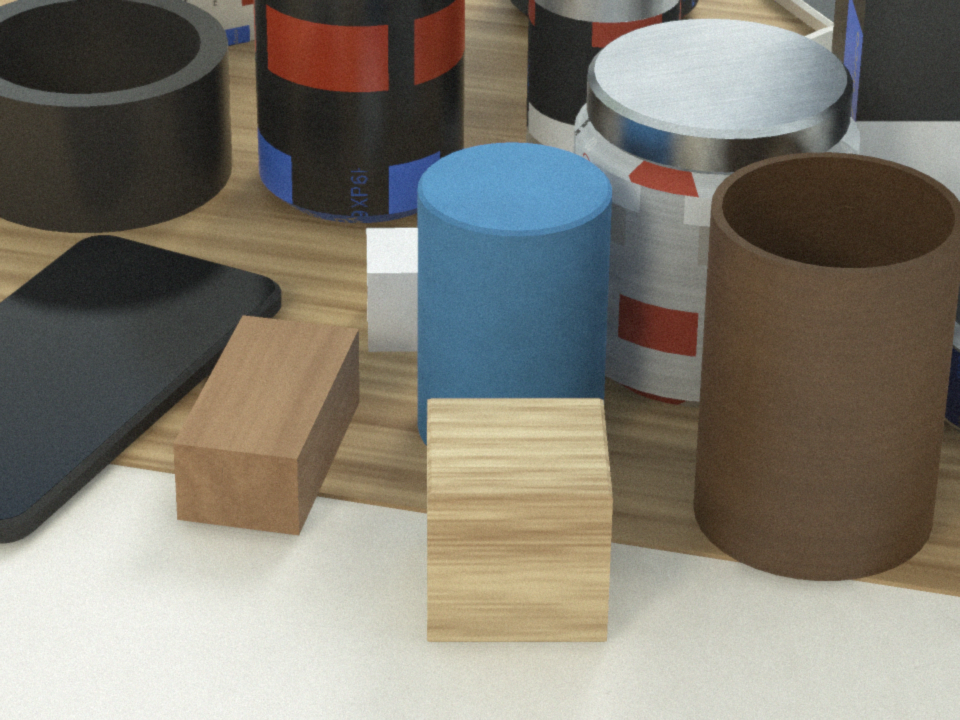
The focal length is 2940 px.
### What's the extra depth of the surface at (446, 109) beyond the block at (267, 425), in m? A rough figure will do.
0.15m

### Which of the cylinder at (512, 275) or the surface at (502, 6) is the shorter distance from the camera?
The cylinder at (512, 275)

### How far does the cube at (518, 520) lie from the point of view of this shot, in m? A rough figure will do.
0.79m

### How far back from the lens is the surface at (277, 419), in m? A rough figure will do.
0.85m

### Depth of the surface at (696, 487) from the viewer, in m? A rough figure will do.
0.85m

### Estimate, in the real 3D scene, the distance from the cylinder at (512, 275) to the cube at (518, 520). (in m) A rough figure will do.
0.08m

